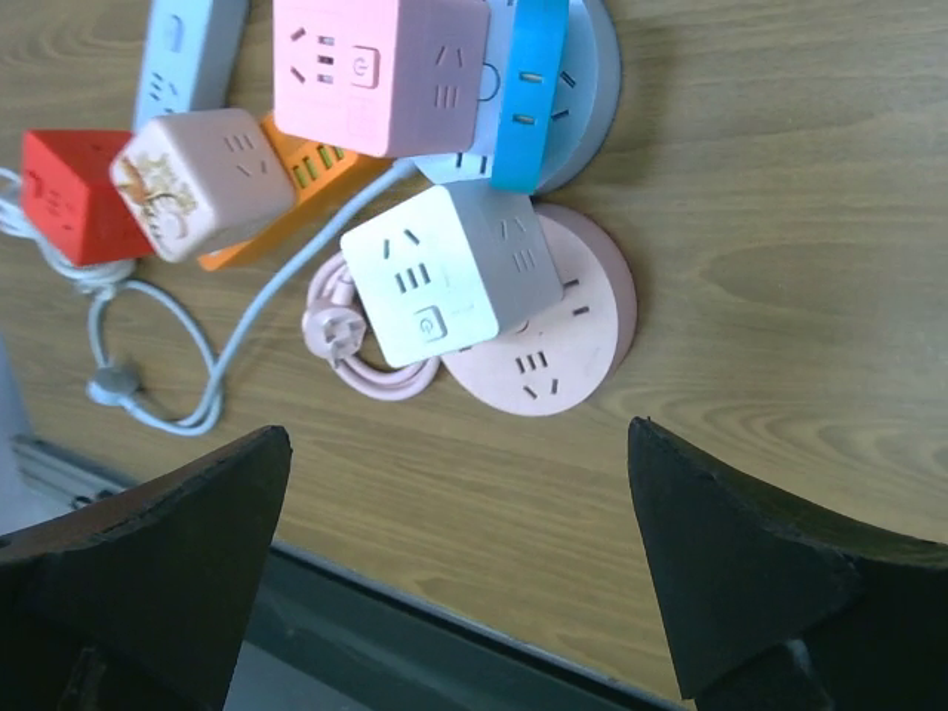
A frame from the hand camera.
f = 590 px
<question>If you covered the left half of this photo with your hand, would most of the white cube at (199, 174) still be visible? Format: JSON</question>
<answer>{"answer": "no"}</answer>
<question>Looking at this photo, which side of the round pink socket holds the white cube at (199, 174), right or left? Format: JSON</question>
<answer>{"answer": "left"}</answer>
